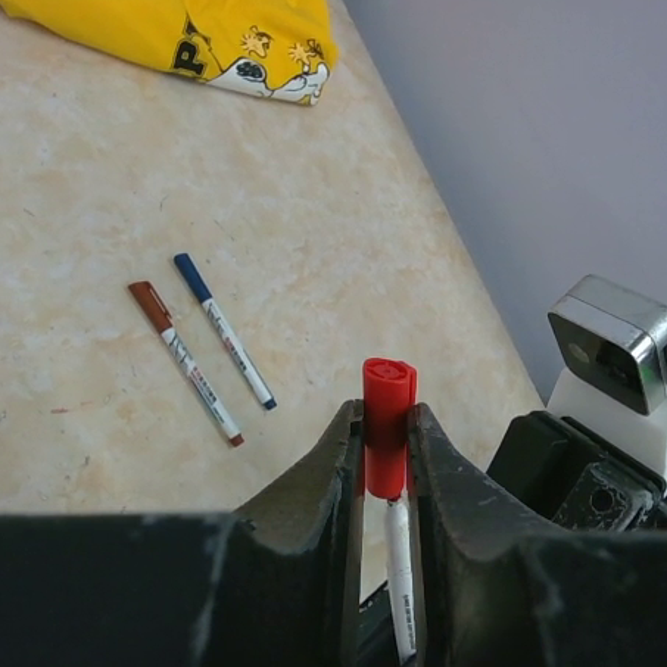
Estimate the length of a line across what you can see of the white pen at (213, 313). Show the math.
Physical size ≈ 14.1 cm
Opposite edges: (178, 253), (270, 408)
Size in the image = √((270 - 178)² + (408 - 253)²) = 180 px
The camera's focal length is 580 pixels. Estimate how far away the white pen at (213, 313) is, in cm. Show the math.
Distance = focal length × physical size / size in the image = 580 × 14.1 / 180 = 45.4 cm
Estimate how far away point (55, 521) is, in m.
0.03
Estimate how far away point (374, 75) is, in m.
0.79
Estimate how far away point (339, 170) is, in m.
0.65
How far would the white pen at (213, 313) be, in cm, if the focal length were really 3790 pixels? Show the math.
Distance = focal length × physical size / size in the image = 3790 × 14.1 / 180 = 296.9 cm
